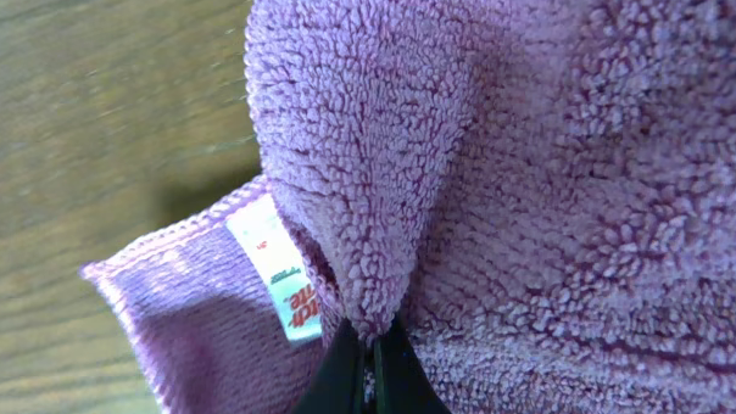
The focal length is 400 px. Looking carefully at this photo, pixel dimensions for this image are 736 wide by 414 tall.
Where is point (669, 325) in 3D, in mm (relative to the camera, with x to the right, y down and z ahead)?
(68, 27, 89)

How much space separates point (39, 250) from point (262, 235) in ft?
0.244

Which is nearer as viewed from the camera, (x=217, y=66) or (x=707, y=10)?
(x=707, y=10)

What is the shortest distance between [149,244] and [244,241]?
2.8 centimetres

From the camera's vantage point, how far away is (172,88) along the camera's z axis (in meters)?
0.107

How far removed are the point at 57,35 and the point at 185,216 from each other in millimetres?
64

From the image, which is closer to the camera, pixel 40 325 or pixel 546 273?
pixel 546 273

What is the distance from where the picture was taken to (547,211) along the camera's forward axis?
9.5 cm

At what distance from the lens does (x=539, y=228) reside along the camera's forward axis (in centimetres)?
9.4

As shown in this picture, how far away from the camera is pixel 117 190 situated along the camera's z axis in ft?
0.371

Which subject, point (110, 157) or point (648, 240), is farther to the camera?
point (110, 157)

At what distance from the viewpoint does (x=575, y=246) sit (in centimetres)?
9.1

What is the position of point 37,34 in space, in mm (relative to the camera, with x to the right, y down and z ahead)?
(-96, -50, 113)

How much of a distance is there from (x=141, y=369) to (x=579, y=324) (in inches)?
4.78

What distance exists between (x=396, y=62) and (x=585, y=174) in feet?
0.171

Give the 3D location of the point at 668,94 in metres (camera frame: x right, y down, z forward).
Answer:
(0.068, -0.025, 0.088)

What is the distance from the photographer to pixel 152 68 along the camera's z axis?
10.8 cm

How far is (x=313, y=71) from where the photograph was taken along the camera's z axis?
0.092 meters

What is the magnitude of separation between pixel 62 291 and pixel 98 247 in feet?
0.065

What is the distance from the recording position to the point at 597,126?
9.3 cm

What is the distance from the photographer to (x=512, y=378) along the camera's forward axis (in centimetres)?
9.7
